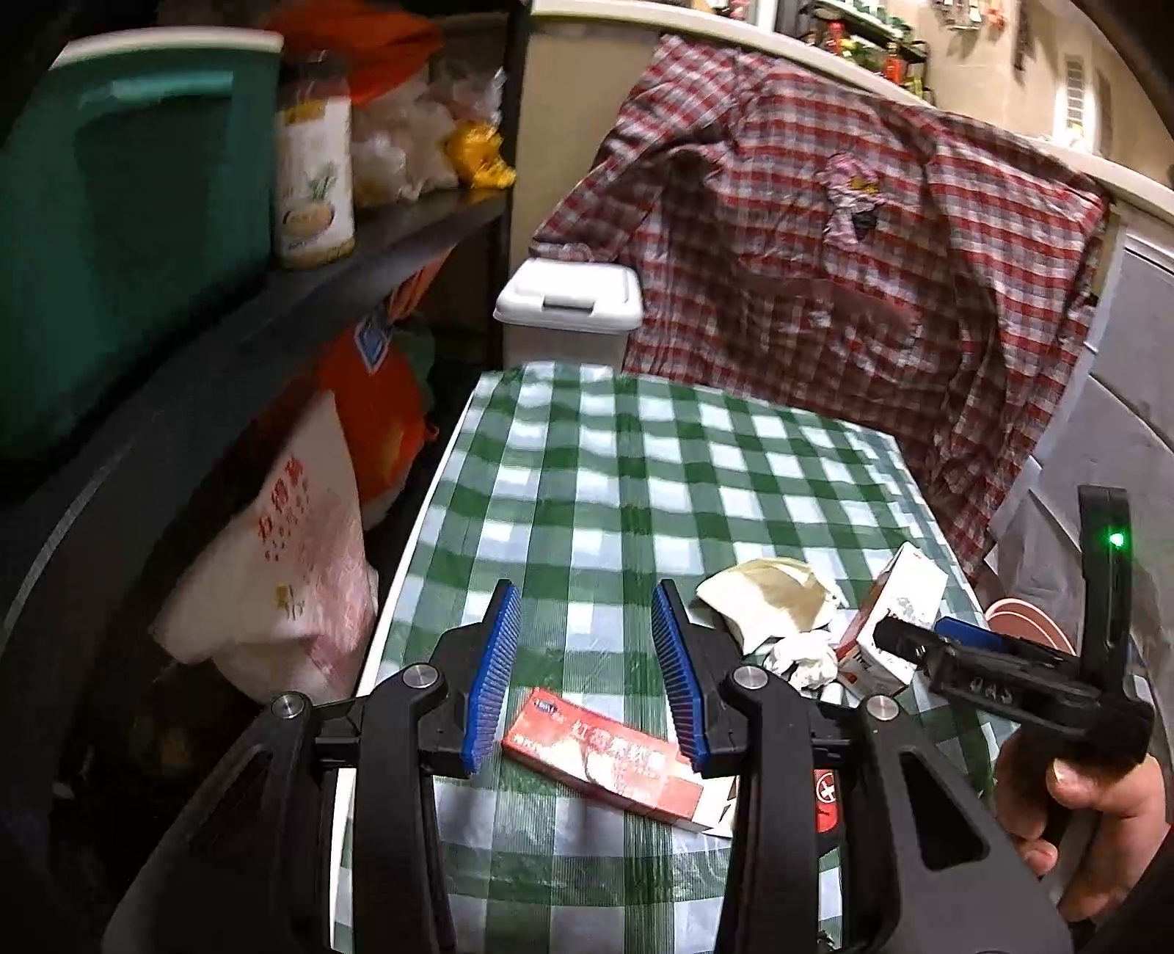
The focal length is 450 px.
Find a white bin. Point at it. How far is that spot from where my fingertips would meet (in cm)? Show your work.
Where the fingertips would meet: at (587, 595), depth ≈ 13.1 cm
White bin: at (572, 312), depth ≈ 54.1 cm
Forward = object depth − fingertip depth = 54.1 − 13.1 = 41.0 cm
Right of the fingertips ≈ -1.9 cm
Down from the fingertips ≈ -24.2 cm
Distance = √(forward² + right² + down²) = √(41.0² + (-1.9)² + (-24.2)²) = 47.6 cm
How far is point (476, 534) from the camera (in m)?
0.29
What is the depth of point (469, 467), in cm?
33.2
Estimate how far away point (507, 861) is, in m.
0.15
